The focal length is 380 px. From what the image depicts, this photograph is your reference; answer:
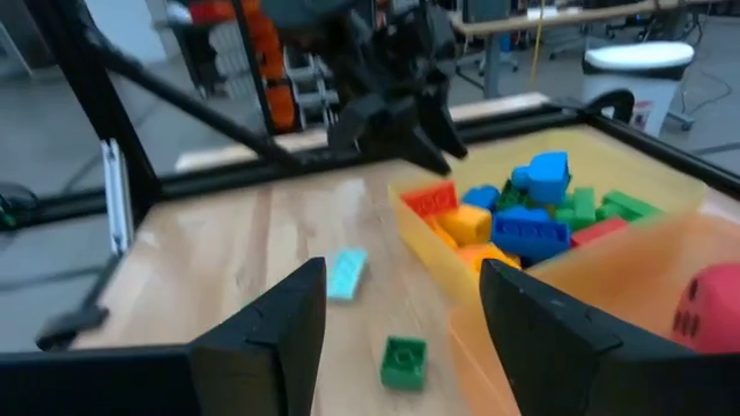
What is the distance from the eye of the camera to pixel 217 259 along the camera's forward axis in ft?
1.439

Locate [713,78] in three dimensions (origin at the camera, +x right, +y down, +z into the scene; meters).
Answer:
(2.694, -1.038, 2.928)

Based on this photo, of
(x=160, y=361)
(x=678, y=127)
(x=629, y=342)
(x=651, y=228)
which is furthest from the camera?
(x=678, y=127)

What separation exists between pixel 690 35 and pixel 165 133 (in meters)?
3.753

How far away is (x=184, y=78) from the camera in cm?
385.1

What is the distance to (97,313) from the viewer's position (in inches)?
14.71

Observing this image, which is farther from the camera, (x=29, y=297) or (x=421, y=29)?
(x=29, y=297)

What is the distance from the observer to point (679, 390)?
0.046 meters

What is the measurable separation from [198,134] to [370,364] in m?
3.174

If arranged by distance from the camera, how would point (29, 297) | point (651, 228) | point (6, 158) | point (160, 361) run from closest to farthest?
point (160, 361) → point (651, 228) → point (29, 297) → point (6, 158)

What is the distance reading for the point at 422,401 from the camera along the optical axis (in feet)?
0.891

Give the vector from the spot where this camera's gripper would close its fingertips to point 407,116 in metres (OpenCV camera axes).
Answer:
(0.019, -0.098, 0.209)

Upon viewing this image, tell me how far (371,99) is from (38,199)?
1.949 feet

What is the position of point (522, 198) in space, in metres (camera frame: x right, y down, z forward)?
(0.172, -0.013, 0.430)

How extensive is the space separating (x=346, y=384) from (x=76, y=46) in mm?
483

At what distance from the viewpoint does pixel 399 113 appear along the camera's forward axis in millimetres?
313

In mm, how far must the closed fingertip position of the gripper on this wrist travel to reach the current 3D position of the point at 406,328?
235

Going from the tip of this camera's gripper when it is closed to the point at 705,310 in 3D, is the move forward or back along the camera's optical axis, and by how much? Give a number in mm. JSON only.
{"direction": "forward", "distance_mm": 118}

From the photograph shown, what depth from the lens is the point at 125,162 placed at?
0.515 meters

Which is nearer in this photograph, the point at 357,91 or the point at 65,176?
the point at 357,91

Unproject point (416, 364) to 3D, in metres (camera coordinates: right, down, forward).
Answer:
(0.033, 0.116, 0.279)

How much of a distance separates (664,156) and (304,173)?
50.6 centimetres

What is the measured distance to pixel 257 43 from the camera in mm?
2291

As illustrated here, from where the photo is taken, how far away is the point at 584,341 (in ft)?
0.205

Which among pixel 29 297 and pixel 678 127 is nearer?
pixel 29 297

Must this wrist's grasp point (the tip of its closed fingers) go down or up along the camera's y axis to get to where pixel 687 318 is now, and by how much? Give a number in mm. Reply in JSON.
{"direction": "down", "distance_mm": 56}
